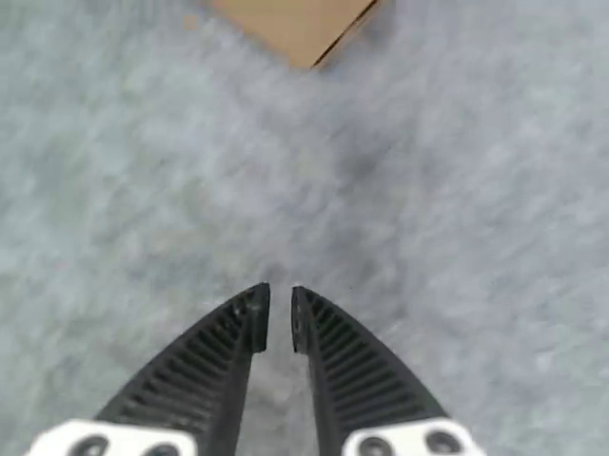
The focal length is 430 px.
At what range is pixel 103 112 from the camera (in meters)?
0.13

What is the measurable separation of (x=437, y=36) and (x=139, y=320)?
16.3 cm

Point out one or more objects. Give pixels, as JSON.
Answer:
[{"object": "cardboard box", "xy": [290, 25]}]

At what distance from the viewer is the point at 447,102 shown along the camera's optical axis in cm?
18.3

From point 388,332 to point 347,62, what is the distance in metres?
0.11

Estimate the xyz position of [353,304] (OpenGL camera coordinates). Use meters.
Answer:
(0.015, -0.028, -0.159)

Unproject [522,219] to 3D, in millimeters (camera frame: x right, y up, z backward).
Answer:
(94, 4, -193)

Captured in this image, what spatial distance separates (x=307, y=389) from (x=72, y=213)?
95mm

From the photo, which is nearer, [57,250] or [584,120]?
[57,250]

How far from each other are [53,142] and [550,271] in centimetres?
20.3

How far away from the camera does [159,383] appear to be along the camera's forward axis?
9.0cm

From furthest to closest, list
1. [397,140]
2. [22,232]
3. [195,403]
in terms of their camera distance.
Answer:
[397,140], [22,232], [195,403]

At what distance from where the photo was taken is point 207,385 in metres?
0.09

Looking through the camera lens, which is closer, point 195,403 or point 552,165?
point 195,403

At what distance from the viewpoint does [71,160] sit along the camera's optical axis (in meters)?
0.13

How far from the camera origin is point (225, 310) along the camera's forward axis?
0.379ft

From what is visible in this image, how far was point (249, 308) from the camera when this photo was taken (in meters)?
0.12

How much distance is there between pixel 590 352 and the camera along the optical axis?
0.660 feet
